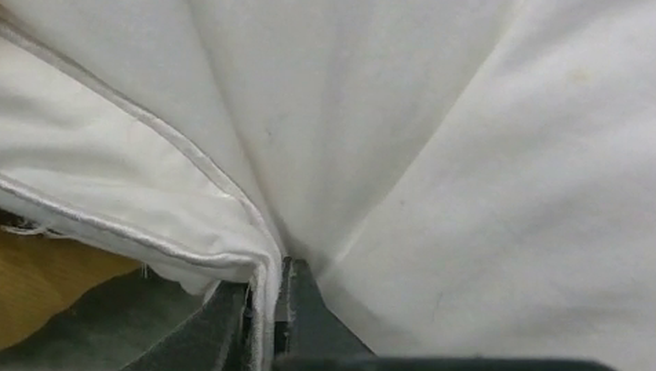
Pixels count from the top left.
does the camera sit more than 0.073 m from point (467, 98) Yes
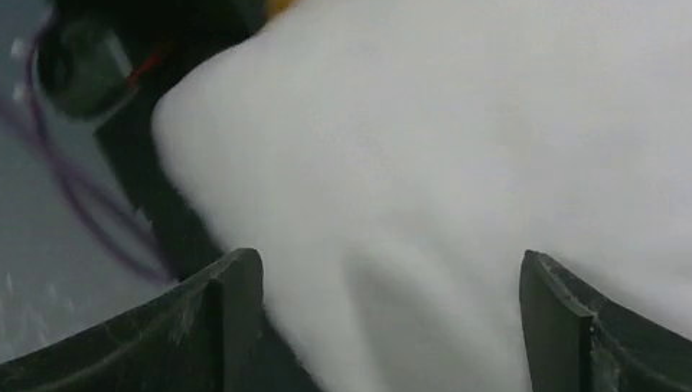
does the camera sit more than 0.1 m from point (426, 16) Yes
